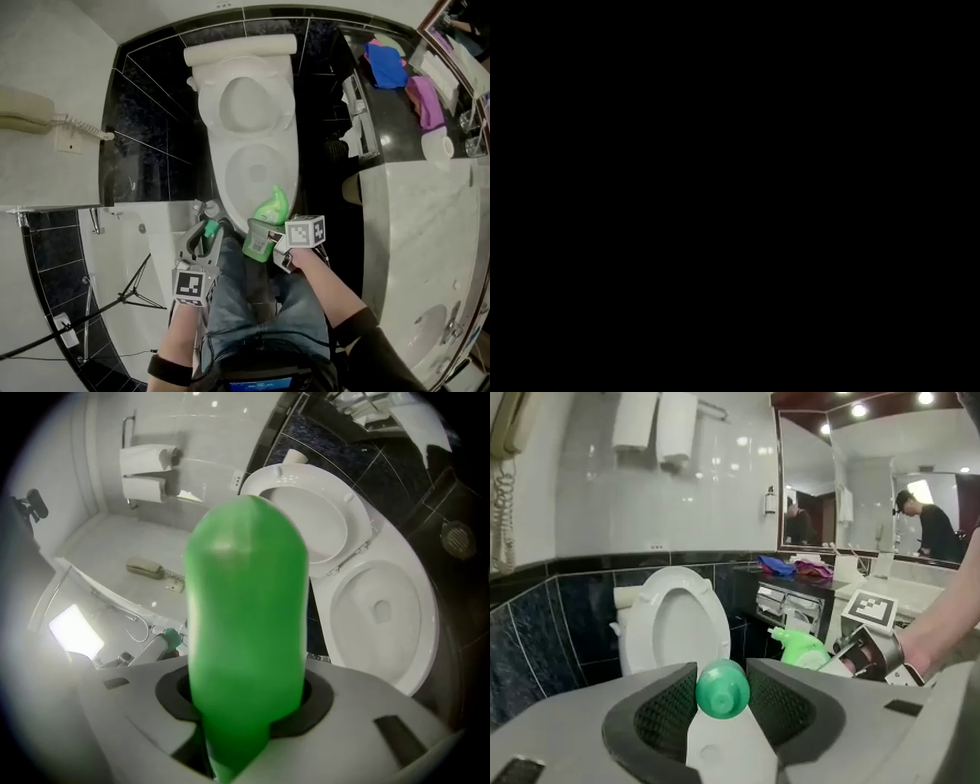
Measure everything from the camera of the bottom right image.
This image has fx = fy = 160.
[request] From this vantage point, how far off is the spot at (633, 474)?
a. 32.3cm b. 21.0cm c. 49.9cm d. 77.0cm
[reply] c
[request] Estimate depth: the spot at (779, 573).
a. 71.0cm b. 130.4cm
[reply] a
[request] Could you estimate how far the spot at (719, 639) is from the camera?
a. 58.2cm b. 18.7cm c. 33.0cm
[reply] a
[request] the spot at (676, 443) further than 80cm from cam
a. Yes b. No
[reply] b
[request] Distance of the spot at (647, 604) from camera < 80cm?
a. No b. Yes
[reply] b
